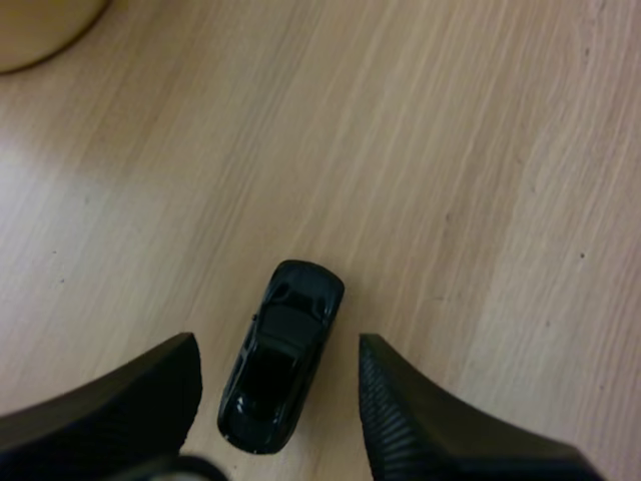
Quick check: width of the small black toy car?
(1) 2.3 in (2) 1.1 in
2
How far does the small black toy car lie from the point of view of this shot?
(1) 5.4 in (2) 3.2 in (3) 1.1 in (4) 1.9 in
1
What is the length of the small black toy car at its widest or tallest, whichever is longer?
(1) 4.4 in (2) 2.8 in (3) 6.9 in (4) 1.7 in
2
